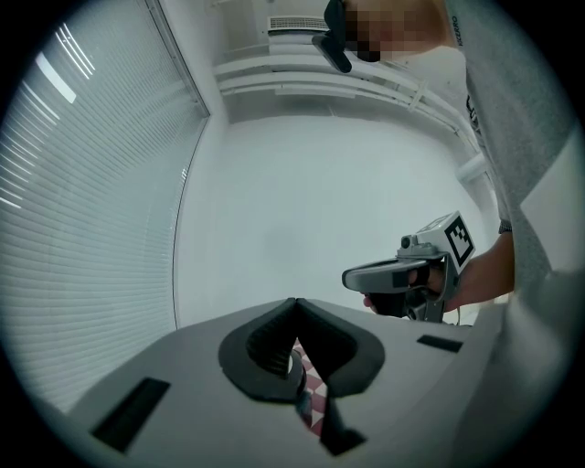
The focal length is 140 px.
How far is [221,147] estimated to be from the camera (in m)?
1.020

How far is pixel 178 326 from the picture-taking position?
472 millimetres

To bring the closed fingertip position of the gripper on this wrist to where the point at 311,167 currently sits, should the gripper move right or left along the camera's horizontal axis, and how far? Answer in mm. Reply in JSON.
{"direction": "right", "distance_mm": 127}

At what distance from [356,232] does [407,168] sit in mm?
886

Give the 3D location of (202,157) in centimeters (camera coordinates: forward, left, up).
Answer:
(77.0, 61.0, 49.2)

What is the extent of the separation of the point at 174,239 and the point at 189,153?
52.6 cm

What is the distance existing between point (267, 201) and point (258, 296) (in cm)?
61.5

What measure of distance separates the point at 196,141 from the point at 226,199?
45.3 centimetres

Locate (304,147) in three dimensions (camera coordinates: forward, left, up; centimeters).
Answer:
(102.3, -9.5, 67.6)

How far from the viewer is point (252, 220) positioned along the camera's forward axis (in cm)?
88.3

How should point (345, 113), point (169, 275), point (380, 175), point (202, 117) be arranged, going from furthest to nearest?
point (345, 113) → point (380, 175) → point (202, 117) → point (169, 275)

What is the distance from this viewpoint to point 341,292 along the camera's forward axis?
30.88 inches

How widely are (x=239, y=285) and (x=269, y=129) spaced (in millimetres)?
1298

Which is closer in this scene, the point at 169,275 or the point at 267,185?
the point at 169,275

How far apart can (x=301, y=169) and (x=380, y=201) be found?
0.641 metres

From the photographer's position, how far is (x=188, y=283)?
611mm

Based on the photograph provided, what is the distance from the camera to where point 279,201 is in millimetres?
913

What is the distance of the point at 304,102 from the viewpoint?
1.192 meters

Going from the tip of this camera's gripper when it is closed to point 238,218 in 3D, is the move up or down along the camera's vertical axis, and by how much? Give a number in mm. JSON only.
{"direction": "up", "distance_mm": 132}

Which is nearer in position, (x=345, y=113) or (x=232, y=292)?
(x=232, y=292)

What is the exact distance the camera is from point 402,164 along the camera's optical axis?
101.4 centimetres

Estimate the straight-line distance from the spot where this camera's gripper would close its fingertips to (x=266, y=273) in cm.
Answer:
75.1

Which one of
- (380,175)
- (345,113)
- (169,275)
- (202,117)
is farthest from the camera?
(345,113)

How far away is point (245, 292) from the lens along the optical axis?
783 mm

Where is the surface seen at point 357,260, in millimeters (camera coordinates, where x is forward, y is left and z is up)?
(828, -414, -189)

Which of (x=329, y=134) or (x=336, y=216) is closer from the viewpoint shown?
(x=336, y=216)

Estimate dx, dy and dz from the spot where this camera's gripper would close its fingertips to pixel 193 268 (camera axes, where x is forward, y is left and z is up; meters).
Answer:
(0.559, 0.572, -0.161)
